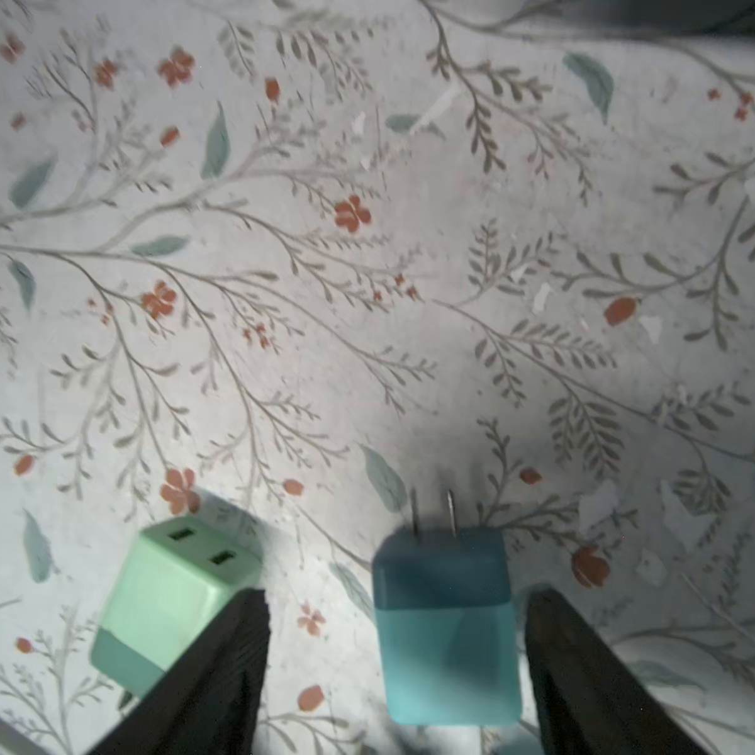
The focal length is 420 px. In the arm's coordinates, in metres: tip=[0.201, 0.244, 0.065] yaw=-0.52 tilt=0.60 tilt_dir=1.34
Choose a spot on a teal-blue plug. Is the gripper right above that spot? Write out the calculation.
Teal-blue plug: at (447, 626)
Going straight down, the gripper lands at: (426, 573)
Gap right in the image ≈ 0.005 m
Gap up in the image ≈ -0.013 m
Image right, in the arm's axes = (cos(yaw), sin(yaw)) = (cos(-0.52), sin(-0.52)) = (0.868, -0.497)
Image up, in the arm's axes = (-sin(yaw), cos(yaw)) = (0.497, 0.868)
Move = gap right × image right + gap up × image up = 0.005 × (0.868, -0.497) + (-0.013) × (0.497, 0.868) = (-0.002, -0.014) m
New position = tip + move = (0.201, 0.244) + (-0.002, -0.014) = (0.199, 0.230) m
Distance to move = √((-0.002)² + (-0.014)²) = 0.014 m
Lined up (within 0.02 m)? 0.014 < 0.02, so yes
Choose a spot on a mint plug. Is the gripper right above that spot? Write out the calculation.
Mint plug: at (172, 597)
Going straight down, the gripper lands at: (426, 573)
Gap right in the image ≈ -0.086 m
Gap up in the image ≈ -0.013 m
Image right, in the arm's axes = (cos(yaw), sin(yaw)) = (cos(-0.52), sin(-0.52)) = (0.868, -0.497)
Image up, in the arm's axes = (-sin(yaw), cos(yaw)) = (0.497, 0.868)
Move = gap right × image right + gap up × image up = -0.086 × (0.868, -0.497) + (-0.013) × (0.497, 0.868) = (-0.081, 0.031) m
New position = tip + move = (0.201, 0.244) + (-0.081, 0.031) = (0.120, 0.275) m
Distance to move = √((-0.081)² + 0.031²) = 0.087 m
Lined up (within 0.02 m)? 0.087 ≥ 0.02, so no
